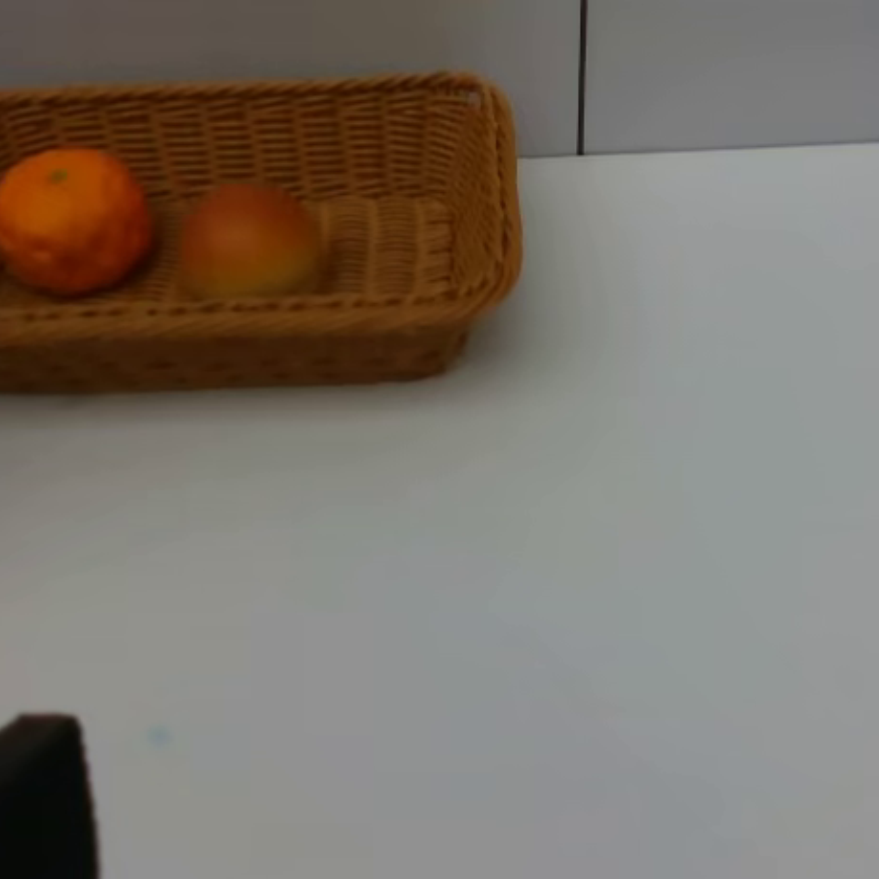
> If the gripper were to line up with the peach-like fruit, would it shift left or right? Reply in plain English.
Left, I think.
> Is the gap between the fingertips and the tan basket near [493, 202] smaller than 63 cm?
yes
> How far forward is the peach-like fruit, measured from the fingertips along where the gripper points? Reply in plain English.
41.2 cm in the pointing direction.
